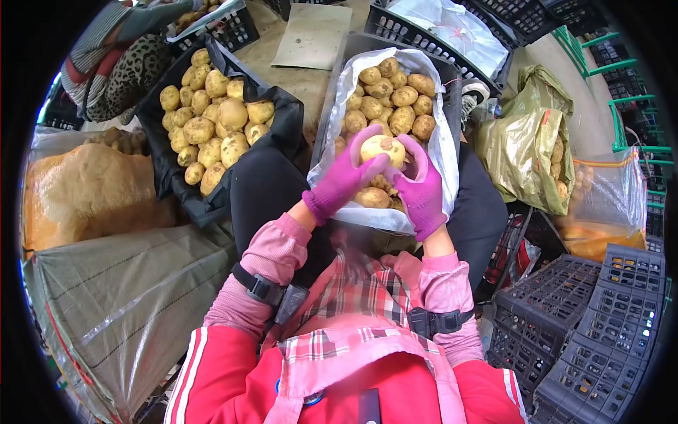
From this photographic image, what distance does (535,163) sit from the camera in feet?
1.16

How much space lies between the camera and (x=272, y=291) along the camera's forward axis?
306 millimetres

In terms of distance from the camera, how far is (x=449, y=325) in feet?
0.97

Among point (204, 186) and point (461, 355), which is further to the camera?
point (204, 186)

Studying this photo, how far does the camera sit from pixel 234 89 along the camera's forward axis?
41.0 centimetres

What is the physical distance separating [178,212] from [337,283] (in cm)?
68.5

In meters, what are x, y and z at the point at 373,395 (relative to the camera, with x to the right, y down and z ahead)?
(0.027, 0.187, 0.190)

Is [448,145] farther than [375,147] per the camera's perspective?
Yes

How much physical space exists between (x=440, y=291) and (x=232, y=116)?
1.911 feet

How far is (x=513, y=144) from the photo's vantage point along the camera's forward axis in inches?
16.73

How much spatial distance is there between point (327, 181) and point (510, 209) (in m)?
0.63

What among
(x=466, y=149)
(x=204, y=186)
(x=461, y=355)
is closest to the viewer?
(x=461, y=355)

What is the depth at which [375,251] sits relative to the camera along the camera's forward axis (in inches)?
28.99

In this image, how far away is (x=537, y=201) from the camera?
41.7 cm

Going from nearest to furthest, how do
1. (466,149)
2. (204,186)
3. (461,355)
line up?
(461,355), (204,186), (466,149)

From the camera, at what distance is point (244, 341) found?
0.24m

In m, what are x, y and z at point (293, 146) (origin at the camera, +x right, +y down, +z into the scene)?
(-0.118, -0.177, 0.434)

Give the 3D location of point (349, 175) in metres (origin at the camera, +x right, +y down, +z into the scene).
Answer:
(0.001, -0.073, 0.293)

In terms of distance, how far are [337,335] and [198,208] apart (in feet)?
1.35

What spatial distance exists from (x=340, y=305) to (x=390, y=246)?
0.38 metres

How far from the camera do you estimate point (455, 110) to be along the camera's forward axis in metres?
0.45

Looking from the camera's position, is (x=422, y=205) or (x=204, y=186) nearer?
(x=422, y=205)

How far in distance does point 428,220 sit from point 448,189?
0.22 m
